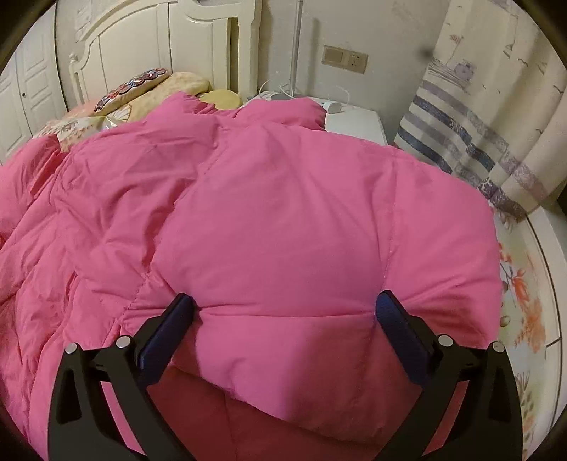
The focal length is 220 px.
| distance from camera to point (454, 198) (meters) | 0.12 |
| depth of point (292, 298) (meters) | 0.09 |
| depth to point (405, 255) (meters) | 0.10 |
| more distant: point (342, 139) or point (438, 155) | point (438, 155) |
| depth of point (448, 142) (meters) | 0.45 |
